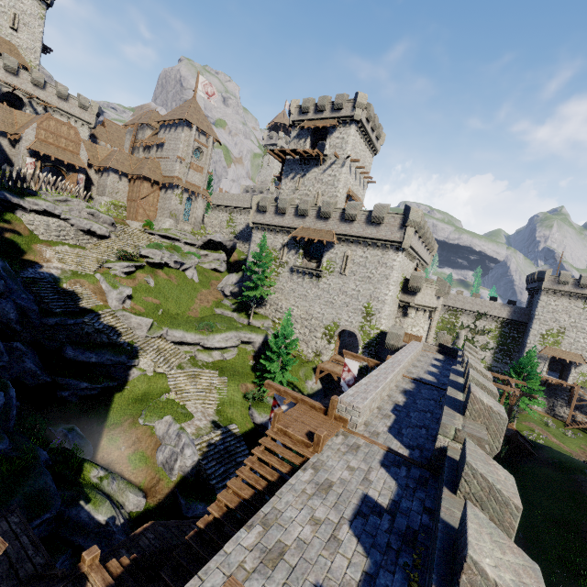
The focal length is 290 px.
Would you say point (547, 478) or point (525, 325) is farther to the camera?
point (525, 325)

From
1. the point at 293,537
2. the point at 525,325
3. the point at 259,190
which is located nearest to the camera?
the point at 293,537

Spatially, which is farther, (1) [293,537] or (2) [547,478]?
(2) [547,478]

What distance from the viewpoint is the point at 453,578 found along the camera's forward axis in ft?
15.8

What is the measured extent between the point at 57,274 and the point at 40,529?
20.5 m

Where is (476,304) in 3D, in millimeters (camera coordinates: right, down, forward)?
(34912, 2188, 56000)

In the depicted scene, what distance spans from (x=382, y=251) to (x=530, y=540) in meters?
25.1

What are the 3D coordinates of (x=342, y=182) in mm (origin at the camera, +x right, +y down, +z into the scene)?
(6573, -14926, 39312)

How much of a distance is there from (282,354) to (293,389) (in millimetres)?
4378

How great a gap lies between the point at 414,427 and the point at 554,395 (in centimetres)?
5311

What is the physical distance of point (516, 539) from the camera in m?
20.5

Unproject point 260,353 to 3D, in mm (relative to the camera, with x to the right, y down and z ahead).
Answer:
(-3486, 6432, 31422)

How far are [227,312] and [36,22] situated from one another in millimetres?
55296

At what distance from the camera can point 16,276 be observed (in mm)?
22656

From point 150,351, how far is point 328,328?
1839 centimetres

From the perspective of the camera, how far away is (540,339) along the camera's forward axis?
161ft

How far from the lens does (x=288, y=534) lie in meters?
6.37

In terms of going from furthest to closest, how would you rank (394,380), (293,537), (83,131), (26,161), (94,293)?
(83,131) > (26,161) > (94,293) > (394,380) > (293,537)

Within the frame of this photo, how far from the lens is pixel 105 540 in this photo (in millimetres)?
13367

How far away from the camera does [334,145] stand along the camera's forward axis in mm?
39781

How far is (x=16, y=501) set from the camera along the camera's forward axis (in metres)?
10.8

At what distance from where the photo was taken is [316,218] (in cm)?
3431
